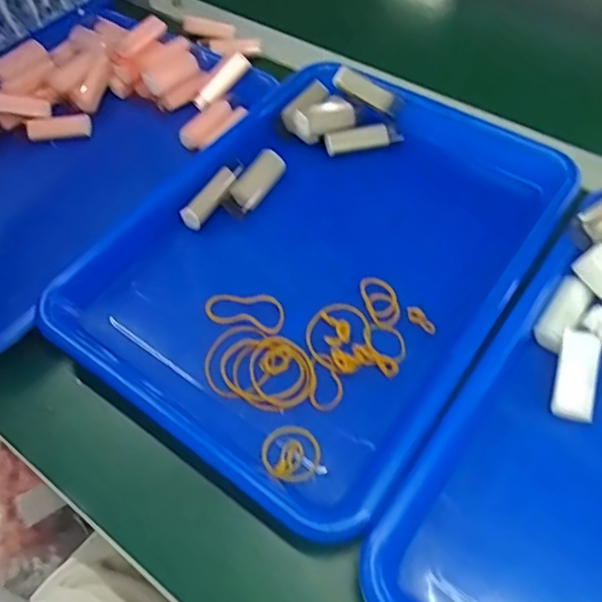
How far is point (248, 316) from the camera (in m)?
0.36
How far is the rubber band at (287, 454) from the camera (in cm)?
31.4
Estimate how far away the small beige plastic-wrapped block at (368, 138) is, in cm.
44.3
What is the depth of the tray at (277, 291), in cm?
37.6
